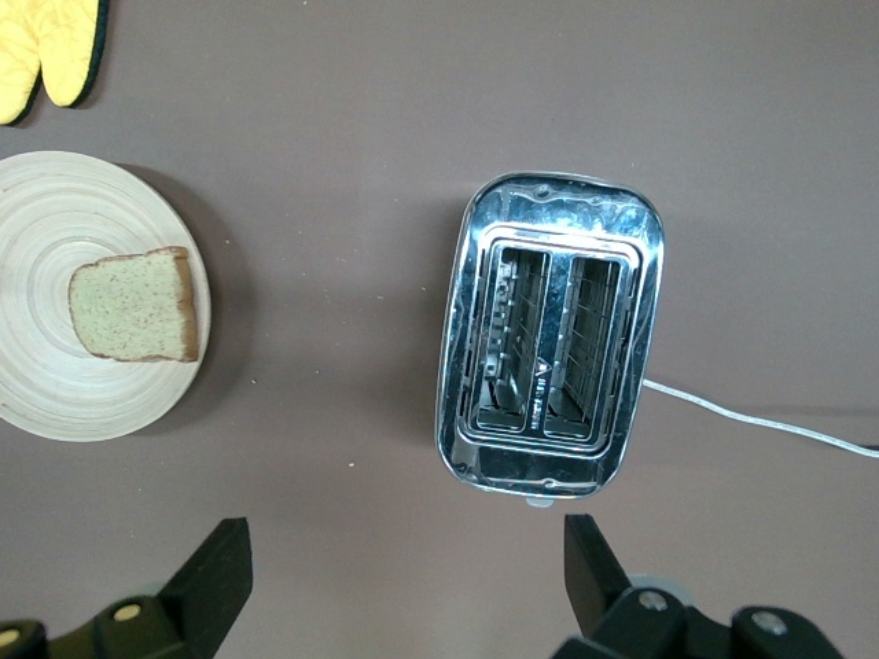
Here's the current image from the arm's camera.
Give the straight-line distance between the silver two-slot toaster at pixel (554,288) and the tool tip.
Answer:
26.1 centimeters.
